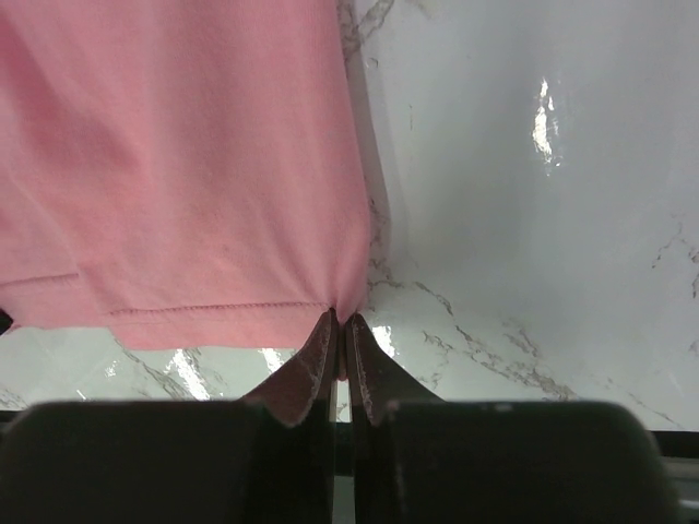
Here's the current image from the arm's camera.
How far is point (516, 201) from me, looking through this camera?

12.0 cm

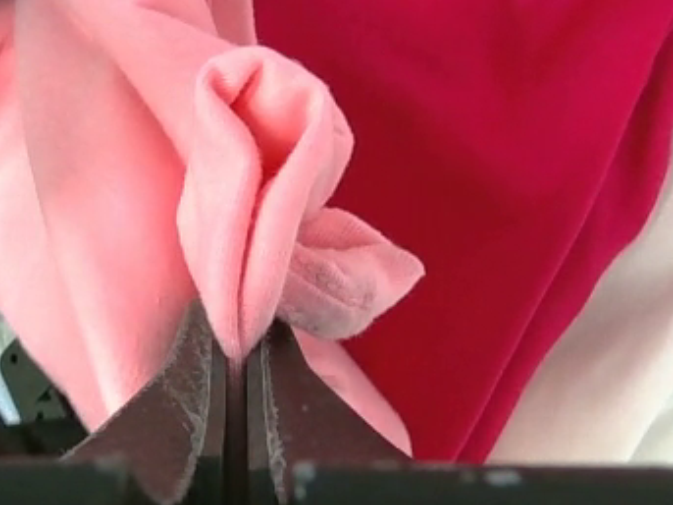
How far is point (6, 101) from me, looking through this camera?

18.4 cm

